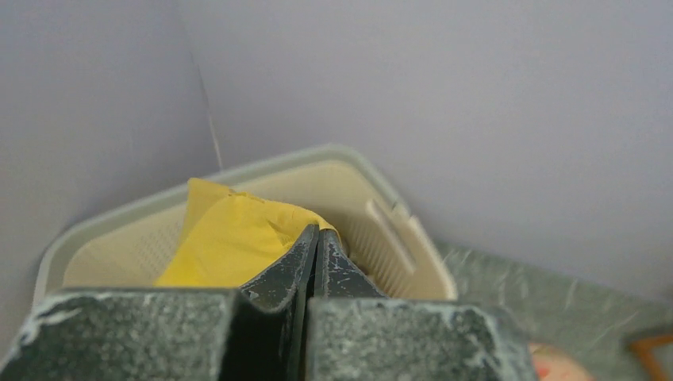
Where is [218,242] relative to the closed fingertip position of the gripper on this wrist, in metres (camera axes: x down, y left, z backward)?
(0.008, 0.053, -0.024)

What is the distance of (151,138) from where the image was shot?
456 mm

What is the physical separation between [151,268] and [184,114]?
22.7 cm

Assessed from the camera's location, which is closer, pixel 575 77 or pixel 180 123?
pixel 575 77

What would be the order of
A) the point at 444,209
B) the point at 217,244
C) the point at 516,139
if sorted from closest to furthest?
the point at 217,244, the point at 516,139, the point at 444,209

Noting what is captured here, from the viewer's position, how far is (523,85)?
0.374 m

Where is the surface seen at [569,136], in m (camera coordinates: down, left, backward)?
(-0.066, -0.275, -0.399)

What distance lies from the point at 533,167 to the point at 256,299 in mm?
468

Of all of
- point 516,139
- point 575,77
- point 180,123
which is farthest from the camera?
point 180,123

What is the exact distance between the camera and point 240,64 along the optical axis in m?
0.475

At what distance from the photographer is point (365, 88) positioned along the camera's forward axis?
44.0 centimetres

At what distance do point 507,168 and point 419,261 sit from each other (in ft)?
0.621

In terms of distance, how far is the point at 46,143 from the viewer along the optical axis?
0.316 m

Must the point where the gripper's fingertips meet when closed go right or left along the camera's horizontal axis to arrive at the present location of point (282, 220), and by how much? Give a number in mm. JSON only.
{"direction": "left", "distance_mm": 21}

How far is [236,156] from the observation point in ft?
2.063

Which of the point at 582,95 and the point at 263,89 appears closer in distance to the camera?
the point at 582,95

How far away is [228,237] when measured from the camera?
17.4 cm

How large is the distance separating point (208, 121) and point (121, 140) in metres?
0.189

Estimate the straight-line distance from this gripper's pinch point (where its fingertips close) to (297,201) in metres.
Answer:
0.361

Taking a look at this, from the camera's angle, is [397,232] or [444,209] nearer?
[397,232]

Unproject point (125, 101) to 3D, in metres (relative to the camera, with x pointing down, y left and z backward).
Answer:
(-0.106, 0.244, -0.395)

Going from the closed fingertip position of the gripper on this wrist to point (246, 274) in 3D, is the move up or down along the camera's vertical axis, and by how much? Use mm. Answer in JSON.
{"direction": "down", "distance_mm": 22}

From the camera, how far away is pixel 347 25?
38.6cm

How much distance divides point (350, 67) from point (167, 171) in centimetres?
30.6

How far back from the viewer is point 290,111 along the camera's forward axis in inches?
20.05

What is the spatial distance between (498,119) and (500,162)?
0.224 ft

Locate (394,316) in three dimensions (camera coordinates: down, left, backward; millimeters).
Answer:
(12, -6, -33)
